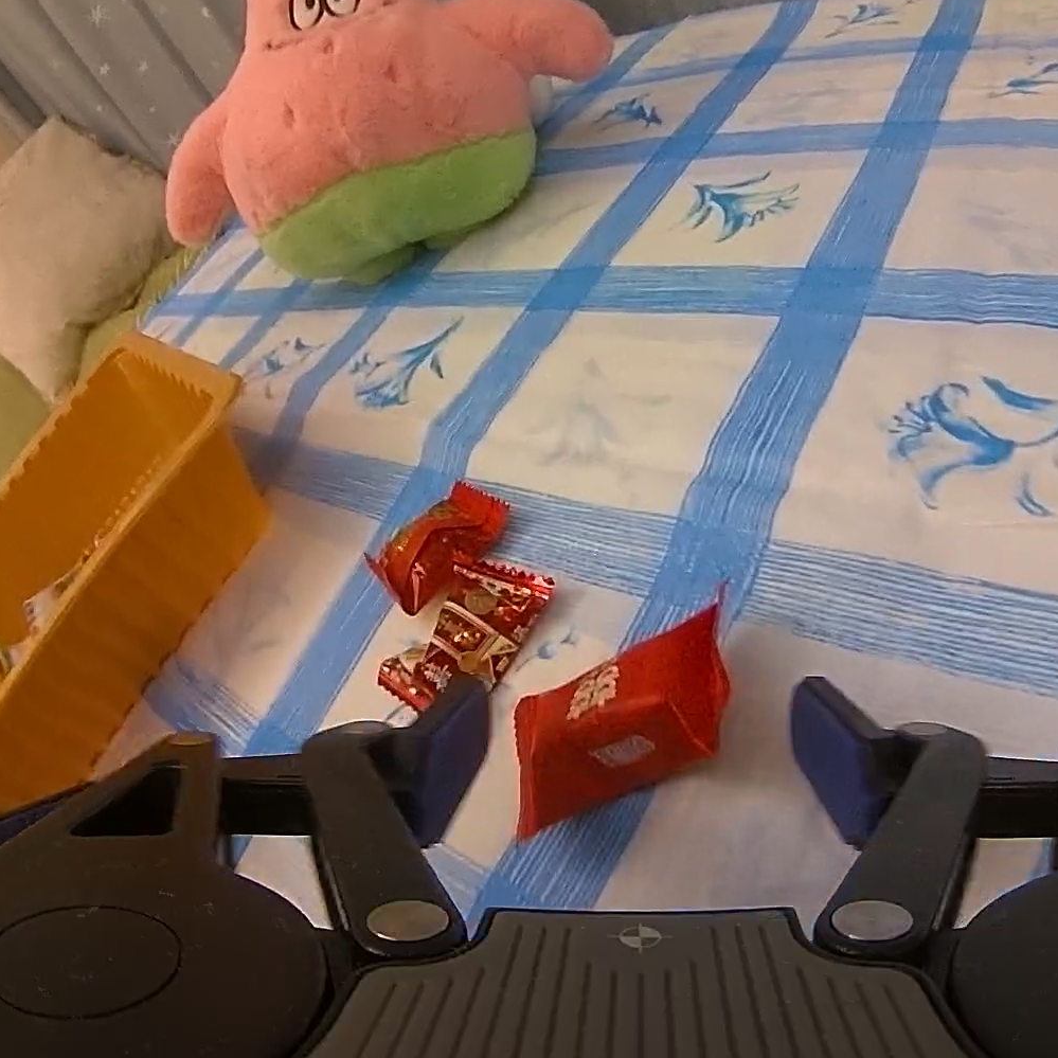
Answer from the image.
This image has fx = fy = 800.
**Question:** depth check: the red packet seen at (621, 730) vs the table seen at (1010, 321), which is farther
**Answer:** table

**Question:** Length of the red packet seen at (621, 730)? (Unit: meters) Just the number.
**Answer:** 0.052

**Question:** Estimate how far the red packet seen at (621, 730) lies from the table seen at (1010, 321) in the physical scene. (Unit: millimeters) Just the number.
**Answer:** 165

